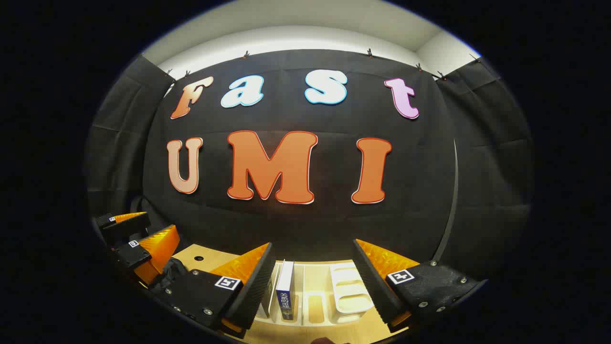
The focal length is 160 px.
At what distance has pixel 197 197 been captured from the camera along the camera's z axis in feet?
1.905

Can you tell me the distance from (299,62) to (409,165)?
0.766m

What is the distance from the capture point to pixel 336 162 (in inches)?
22.21

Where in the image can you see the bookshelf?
[351,291]

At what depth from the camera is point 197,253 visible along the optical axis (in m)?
0.571

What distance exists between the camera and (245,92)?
562 mm

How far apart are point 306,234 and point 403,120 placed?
740mm

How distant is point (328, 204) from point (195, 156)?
62.8 centimetres

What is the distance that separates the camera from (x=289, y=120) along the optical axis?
0.553 metres

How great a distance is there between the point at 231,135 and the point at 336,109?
43.9cm

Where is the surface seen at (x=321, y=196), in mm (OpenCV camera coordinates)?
(56, 88, 583)

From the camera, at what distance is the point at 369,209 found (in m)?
0.599

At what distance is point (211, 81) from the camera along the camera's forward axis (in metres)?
0.554

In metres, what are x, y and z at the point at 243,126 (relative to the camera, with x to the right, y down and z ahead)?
(-0.254, -0.227, 0.552)

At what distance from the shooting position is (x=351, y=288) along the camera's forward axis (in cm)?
28.7
